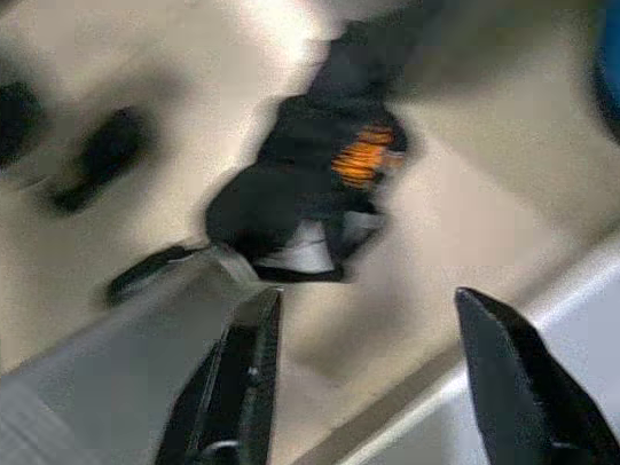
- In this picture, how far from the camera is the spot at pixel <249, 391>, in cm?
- Depth: 7.6cm.
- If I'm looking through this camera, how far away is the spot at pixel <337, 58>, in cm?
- It's roughly 61.0cm from the lens.
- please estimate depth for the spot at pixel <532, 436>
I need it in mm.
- I'd estimate 72mm.
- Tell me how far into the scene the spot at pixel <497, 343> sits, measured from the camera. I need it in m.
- Somewhere near 0.088m.
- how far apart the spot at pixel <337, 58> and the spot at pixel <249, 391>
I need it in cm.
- My estimate is 59.2cm.
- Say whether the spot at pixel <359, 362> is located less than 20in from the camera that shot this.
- Nope
